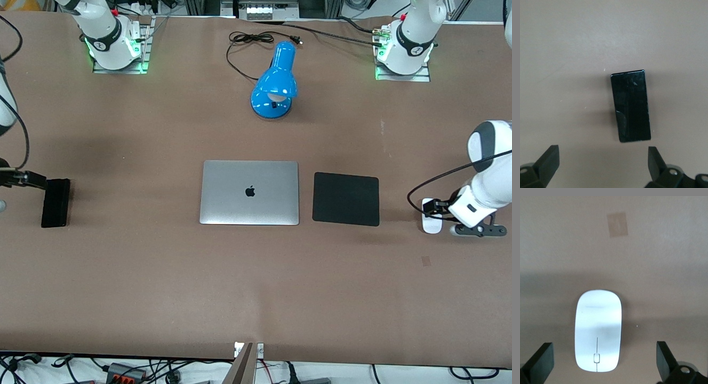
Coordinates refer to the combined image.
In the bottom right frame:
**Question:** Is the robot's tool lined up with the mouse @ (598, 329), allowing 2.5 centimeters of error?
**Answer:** yes

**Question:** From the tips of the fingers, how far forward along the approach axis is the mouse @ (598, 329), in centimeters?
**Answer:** 5.9 centimeters

